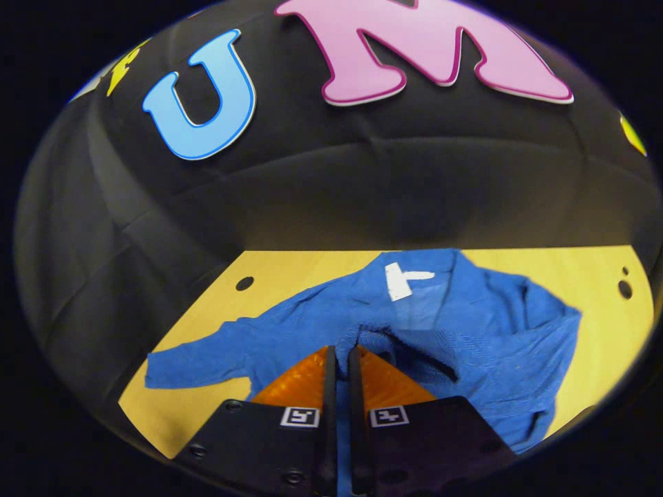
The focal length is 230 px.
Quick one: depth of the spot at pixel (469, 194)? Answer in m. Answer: The spot at pixel (469, 194) sits about 0.281m away.
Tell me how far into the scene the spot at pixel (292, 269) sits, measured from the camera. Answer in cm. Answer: 47.9cm.
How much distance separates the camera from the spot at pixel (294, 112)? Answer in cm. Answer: 26.2cm, roughly.
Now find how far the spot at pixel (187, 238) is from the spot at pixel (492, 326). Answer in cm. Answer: My estimate is 83.7cm.
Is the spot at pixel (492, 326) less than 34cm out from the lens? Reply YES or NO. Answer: YES
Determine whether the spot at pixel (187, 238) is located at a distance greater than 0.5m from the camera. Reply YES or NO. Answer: YES
